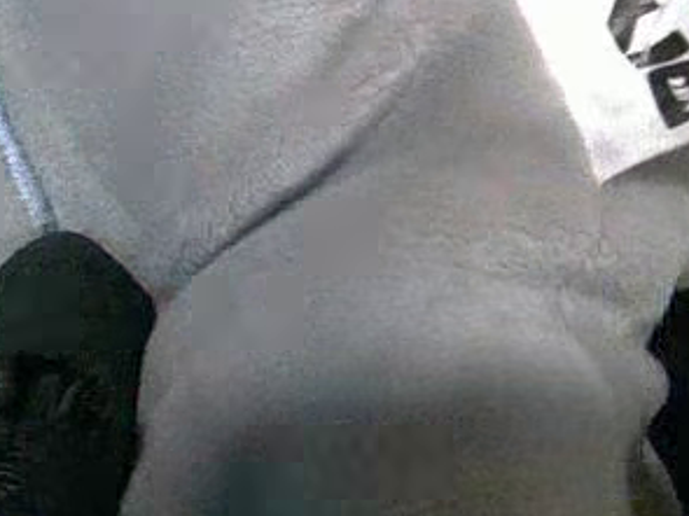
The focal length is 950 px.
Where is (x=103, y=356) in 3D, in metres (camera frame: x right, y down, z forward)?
(-0.020, 0.008, 0.077)

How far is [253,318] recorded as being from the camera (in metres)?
0.074

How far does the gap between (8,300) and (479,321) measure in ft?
0.133

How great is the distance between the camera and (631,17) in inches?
3.47

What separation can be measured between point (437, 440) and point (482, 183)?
23mm

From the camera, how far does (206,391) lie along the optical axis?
0.237ft

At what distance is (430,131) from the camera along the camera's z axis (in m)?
0.083

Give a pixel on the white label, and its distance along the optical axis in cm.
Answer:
(643, 29), 8.8 cm

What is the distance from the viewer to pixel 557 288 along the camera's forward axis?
75 millimetres

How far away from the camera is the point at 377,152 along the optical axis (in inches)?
3.25

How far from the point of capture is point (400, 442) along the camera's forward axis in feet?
0.219

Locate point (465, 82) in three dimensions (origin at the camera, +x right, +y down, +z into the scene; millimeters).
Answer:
(11, -16, 85)

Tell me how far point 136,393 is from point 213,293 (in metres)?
0.010

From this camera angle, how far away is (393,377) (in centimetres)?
6.8

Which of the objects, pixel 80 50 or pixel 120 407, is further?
pixel 80 50

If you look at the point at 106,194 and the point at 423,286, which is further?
the point at 106,194
